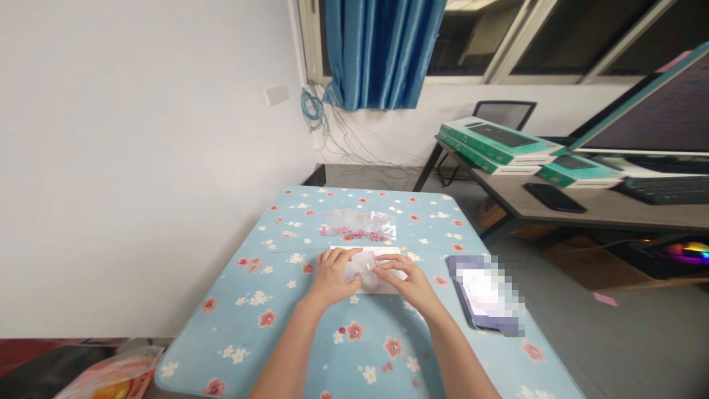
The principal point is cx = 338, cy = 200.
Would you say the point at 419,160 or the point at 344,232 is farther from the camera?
the point at 419,160

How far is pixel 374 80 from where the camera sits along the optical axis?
134.3cm

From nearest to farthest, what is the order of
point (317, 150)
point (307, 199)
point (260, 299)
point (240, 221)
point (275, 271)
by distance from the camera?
point (260, 299) → point (275, 271) → point (307, 199) → point (240, 221) → point (317, 150)

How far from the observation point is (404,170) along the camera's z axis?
2.046 m

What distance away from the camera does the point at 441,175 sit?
6.295ft

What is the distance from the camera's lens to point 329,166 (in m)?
2.070

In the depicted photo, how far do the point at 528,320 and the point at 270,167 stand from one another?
1.091m

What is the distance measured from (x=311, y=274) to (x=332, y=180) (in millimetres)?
1612

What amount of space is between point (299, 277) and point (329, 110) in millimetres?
1861

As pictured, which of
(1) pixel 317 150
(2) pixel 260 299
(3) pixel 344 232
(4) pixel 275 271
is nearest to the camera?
(2) pixel 260 299

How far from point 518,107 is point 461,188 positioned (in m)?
0.944

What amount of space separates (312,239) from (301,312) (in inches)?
8.04

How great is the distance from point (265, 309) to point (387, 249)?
0.293 m

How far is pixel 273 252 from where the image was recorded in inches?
16.68

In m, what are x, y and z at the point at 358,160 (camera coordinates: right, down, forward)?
(0.238, -0.628, 2.069)

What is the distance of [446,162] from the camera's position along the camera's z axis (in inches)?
75.45

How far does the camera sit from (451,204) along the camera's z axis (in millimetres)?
568

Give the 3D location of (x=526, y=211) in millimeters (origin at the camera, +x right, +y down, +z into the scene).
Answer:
(477, 35, 450)

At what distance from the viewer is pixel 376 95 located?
1.432 m

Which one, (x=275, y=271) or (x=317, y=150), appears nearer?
(x=275, y=271)

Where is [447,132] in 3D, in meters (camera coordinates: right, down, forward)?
(0.548, -0.459, 0.893)

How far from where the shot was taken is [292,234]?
474 mm

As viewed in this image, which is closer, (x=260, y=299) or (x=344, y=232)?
(x=260, y=299)
